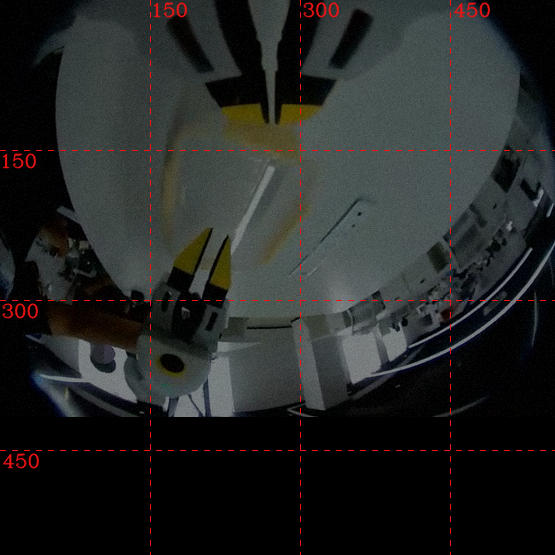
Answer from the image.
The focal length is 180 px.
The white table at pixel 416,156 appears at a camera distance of 10 inches.
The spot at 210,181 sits 10 inches from the camera.
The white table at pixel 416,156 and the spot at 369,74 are 7 inches apart.
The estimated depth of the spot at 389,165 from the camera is 10 inches.
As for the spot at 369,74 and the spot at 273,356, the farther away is the spot at 273,356.
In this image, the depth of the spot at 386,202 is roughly 13 inches.
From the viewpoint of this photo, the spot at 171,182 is 9 inches away.
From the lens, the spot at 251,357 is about 138 inches away.
